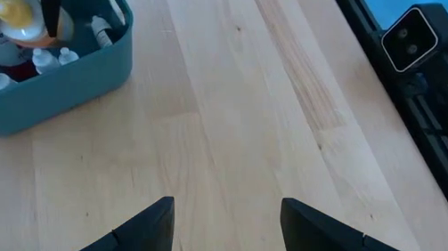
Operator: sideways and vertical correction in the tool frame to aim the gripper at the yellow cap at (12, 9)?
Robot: Left: 10.9 centimetres, then up: 7.8 centimetres.
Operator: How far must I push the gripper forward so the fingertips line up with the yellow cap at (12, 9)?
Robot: Around 7.1 centimetres.
